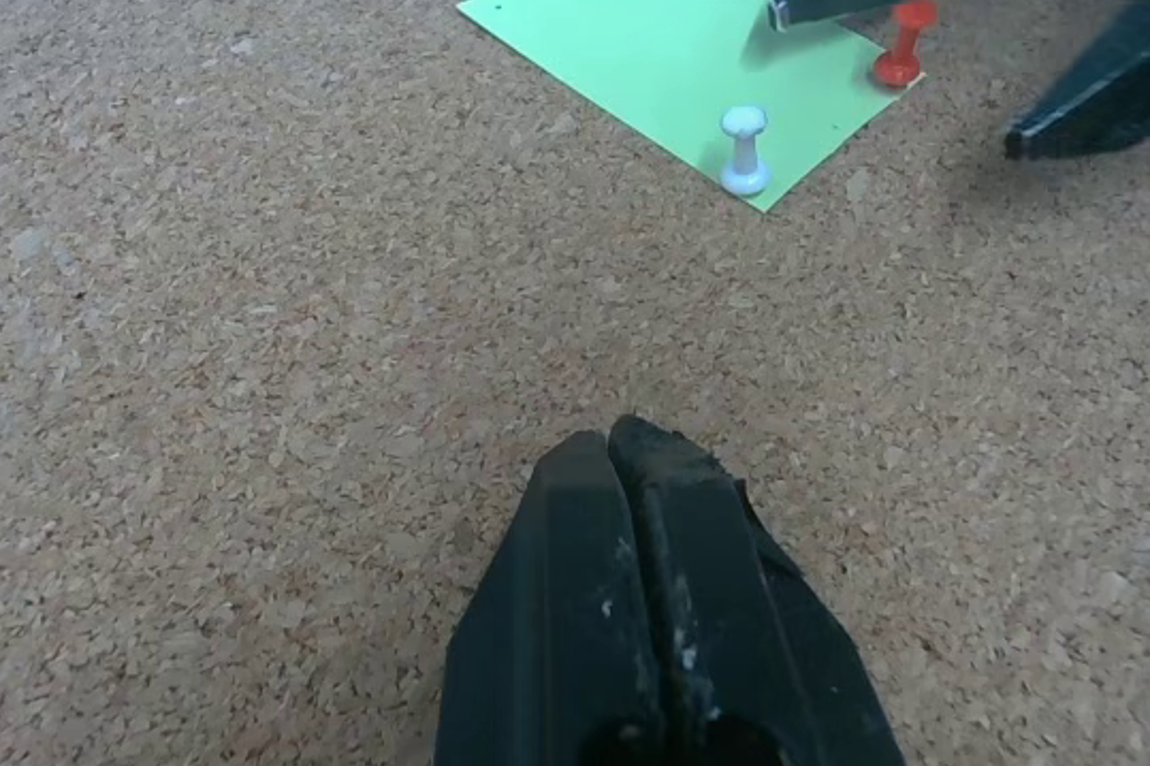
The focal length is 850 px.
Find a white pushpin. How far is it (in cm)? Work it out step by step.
Position in the image: (745, 176)
Edge pixels: (745, 107), (745, 197)
Size in pixels = 197 - 107 = 90 px
Real size: about 1.4 cm
Depth = focal length * real size / size in pixels = 850 * 1.4 / 90 = 13.2 cm
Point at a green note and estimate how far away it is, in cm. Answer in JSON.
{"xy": [641, 22], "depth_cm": 15.9}
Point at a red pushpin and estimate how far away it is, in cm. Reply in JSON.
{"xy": [897, 65], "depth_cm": 14.5}
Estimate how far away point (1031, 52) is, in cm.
15.6
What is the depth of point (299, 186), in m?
0.134
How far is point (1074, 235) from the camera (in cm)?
13.0
